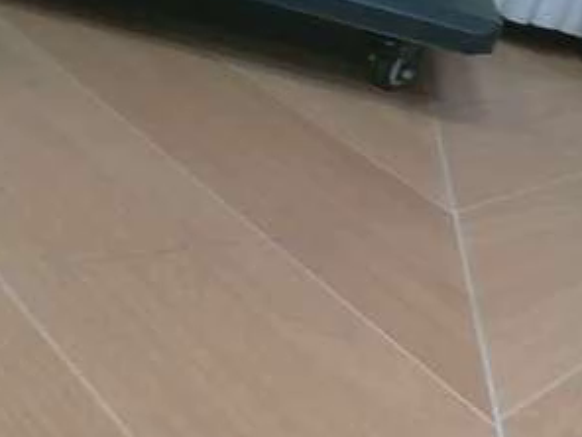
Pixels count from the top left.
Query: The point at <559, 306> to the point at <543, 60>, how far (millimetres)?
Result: 516
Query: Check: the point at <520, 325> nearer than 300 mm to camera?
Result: No
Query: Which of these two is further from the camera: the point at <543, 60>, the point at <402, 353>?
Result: point at <543, 60>
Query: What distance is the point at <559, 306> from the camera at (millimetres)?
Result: 432
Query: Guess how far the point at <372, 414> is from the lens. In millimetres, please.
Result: 325
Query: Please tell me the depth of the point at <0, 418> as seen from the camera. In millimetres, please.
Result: 286
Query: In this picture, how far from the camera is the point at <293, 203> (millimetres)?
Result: 470
